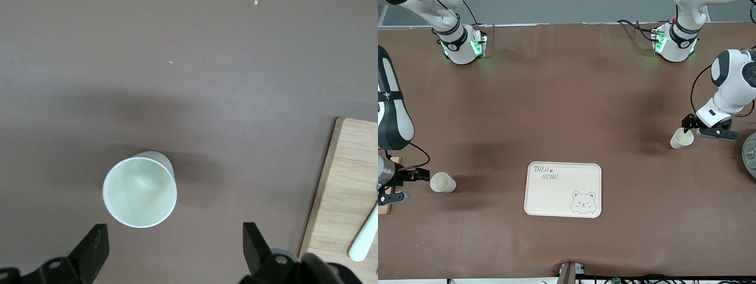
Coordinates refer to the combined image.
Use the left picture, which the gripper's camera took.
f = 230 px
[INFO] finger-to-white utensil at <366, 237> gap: 11.6 in
